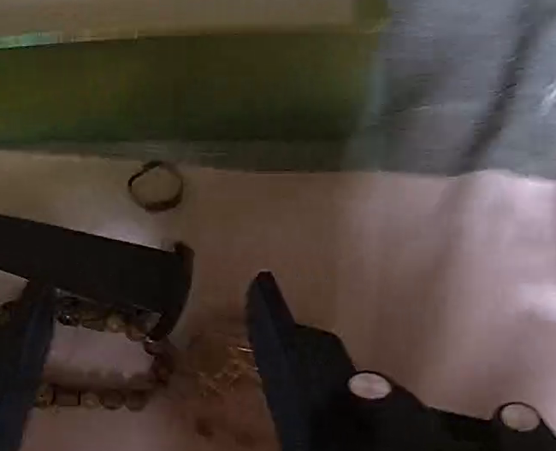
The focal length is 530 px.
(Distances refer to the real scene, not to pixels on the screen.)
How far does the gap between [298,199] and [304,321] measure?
0.151 ft

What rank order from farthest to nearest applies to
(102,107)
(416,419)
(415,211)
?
(415,211) > (102,107) > (416,419)

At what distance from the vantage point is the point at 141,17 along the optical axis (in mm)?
221

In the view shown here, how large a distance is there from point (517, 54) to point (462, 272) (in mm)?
104

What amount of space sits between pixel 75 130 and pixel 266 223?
3.30 inches

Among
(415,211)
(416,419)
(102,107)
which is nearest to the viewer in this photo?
(416,419)

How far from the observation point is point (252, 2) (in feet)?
0.73

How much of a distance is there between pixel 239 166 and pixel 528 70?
137mm

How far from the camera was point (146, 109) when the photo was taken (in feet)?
0.59

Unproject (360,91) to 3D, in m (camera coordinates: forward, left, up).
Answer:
(0.172, -0.029, 0.044)

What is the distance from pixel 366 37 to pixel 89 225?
0.408 ft

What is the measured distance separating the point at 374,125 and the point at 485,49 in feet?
0.23

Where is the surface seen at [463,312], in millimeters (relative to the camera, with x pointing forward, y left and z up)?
(188, -70, -33)

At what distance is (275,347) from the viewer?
0.326ft

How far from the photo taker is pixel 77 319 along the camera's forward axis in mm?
183

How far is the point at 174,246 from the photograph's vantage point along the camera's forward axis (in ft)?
0.64

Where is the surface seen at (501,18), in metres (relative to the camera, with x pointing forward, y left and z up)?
(0.225, -0.113, 0.093)

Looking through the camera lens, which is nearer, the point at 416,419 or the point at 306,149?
the point at 416,419

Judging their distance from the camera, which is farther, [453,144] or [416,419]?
[453,144]

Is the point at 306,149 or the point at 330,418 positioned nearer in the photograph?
the point at 330,418

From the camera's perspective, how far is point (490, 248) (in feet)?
0.64

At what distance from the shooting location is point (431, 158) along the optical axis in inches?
8.07

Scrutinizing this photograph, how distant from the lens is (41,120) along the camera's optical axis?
7.28 inches
